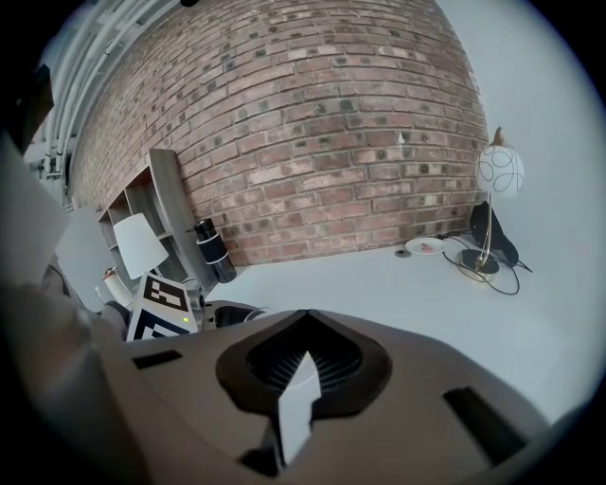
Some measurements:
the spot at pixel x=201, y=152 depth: 41.9 centimeters.
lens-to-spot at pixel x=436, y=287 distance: 30.5 centimeters.
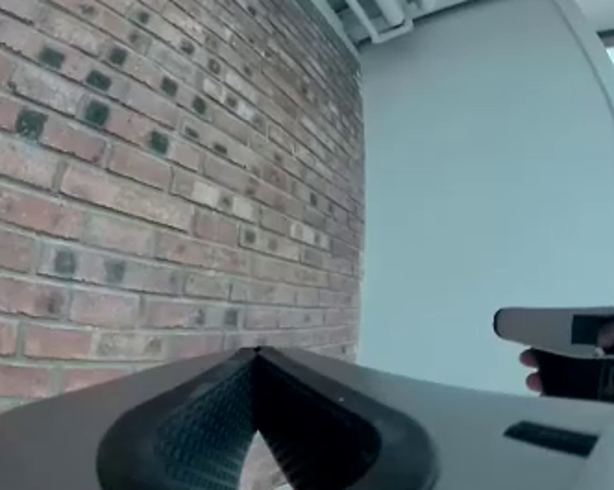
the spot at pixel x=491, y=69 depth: 100.1 centimeters.
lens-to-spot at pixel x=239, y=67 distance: 59.1 centimeters.
